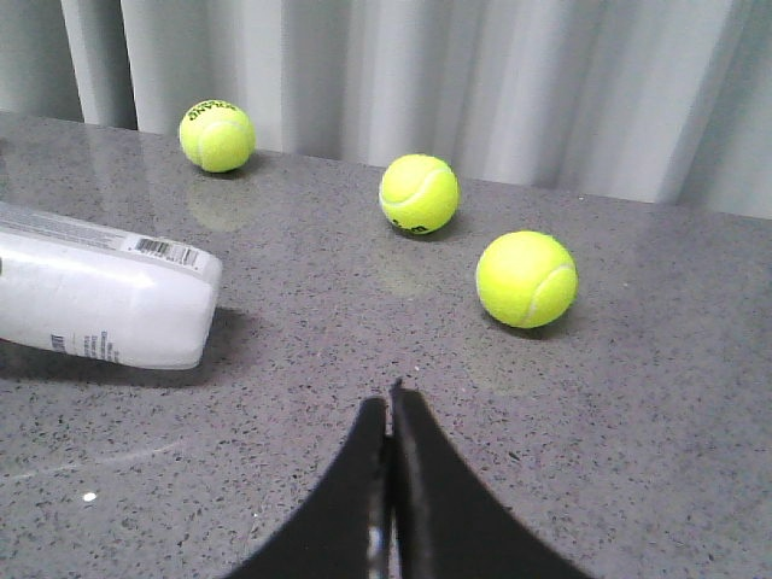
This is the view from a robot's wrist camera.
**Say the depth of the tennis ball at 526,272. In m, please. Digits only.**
0.383

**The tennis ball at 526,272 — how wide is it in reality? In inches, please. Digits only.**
2.6

